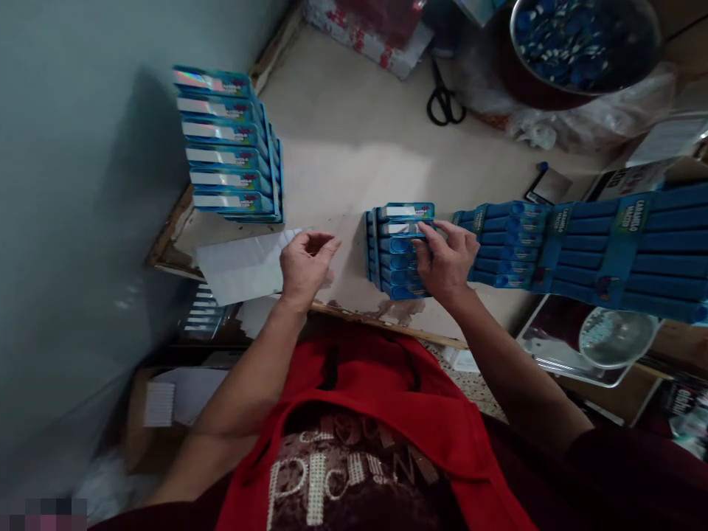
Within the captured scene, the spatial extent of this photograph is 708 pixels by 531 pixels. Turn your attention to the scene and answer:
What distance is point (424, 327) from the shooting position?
2.080 ft

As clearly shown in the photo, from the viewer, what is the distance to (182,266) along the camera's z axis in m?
0.528

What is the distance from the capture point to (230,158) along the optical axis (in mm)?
314

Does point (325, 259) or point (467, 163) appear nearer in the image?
point (325, 259)

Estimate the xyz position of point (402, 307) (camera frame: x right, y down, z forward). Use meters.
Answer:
(0.134, 0.150, 0.616)

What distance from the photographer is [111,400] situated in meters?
0.769

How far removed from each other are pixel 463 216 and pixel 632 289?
351 millimetres

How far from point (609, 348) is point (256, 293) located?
3.447ft

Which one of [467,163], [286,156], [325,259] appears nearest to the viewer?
[325,259]

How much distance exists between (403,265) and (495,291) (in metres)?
0.438

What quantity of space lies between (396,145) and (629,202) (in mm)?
445

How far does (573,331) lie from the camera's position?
0.606 metres

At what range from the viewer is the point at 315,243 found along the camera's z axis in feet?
1.250

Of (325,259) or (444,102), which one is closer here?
(325,259)

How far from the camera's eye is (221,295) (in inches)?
21.24

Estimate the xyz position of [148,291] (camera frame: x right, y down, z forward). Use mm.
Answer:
(-515, 87, 648)

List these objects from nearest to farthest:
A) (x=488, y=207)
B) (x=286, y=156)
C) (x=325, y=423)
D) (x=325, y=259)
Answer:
(x=325, y=423)
(x=325, y=259)
(x=488, y=207)
(x=286, y=156)

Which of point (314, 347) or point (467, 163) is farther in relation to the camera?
point (314, 347)

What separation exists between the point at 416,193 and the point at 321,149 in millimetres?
246

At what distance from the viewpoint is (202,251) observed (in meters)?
0.530

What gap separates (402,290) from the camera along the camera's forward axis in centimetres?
38.8

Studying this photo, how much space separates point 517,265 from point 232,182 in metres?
0.497

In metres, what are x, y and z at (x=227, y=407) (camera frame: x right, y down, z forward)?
(-0.144, 0.218, 0.289)
